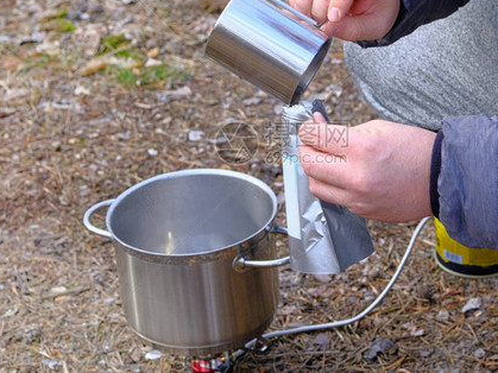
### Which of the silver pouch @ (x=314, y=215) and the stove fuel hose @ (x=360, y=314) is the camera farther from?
the stove fuel hose

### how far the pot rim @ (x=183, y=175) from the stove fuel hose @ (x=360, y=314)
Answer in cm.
25.6 centimeters

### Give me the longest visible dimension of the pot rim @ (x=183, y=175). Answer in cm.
17.5 centimeters

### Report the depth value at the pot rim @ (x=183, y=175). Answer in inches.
48.0 inches

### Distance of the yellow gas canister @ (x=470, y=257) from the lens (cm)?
132.2 centimeters

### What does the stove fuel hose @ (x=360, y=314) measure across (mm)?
6 millimeters

